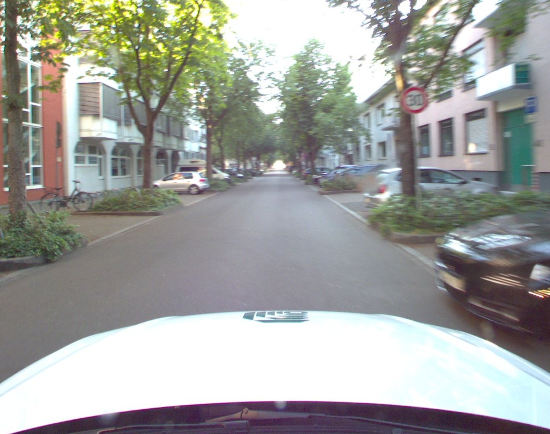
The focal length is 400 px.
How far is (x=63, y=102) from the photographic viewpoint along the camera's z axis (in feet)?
63.9

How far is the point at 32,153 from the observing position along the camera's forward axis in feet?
58.9

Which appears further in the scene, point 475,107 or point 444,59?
point 475,107

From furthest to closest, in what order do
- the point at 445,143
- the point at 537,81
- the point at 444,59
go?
the point at 445,143
the point at 537,81
the point at 444,59

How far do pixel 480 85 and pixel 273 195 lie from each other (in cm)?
1124

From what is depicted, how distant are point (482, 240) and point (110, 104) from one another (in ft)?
72.8

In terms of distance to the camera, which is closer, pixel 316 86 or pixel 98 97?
pixel 98 97

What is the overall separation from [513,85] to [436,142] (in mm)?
8905

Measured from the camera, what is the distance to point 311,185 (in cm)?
3186

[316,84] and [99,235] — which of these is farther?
[316,84]

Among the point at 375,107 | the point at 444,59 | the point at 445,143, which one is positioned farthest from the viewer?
the point at 375,107

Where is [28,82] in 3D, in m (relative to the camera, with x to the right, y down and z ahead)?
(-11.13, -6.00, 17.04)

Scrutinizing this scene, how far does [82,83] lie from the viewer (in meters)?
20.5

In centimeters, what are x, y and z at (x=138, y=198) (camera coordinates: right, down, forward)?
(-516, -75, 1487)

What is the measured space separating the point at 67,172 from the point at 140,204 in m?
8.21

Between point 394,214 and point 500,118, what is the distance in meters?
10.6

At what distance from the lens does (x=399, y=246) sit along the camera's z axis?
7.77 metres

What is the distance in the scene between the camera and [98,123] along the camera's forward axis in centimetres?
2114

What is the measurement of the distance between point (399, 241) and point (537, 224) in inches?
164

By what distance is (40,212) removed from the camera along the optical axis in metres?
8.46

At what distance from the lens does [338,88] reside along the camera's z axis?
34015mm

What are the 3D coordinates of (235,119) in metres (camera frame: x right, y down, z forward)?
(-3.42, -8.35, 33.23)

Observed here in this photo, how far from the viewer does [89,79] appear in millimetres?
20340
